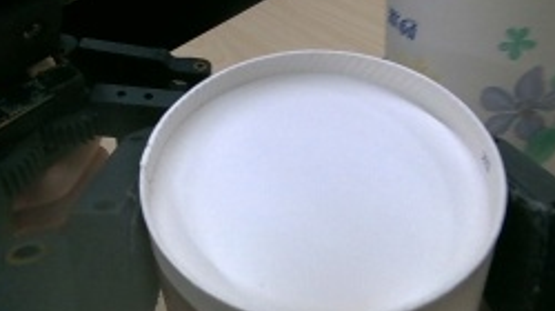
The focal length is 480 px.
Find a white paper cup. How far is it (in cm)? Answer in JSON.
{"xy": [323, 194], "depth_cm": 7.2}
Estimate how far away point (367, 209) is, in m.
0.070
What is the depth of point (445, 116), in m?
0.081
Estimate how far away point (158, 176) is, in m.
0.075
